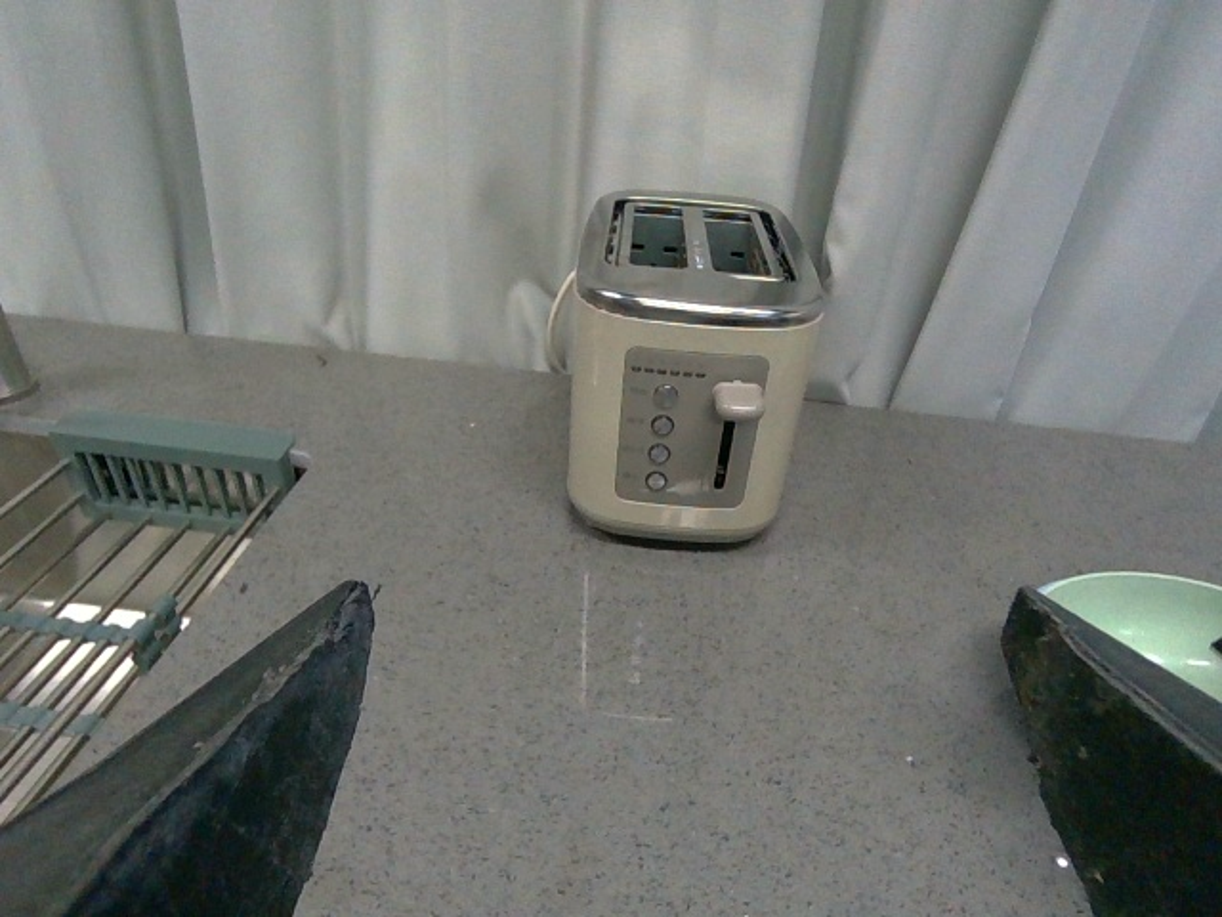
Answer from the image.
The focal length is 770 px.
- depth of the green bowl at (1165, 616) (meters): 0.44
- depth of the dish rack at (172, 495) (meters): 0.63
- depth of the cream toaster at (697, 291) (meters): 0.44
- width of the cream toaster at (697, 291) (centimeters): 14
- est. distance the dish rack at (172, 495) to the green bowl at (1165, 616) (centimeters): 72
